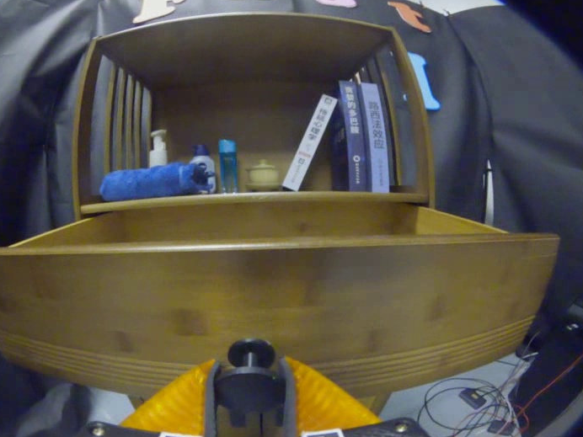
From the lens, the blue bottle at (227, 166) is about 607 mm away.
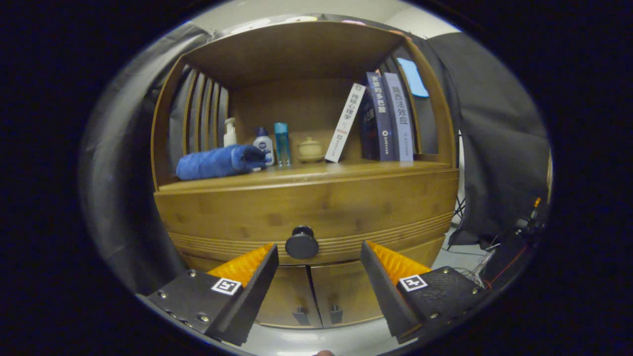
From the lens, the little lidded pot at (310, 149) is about 431 mm away.
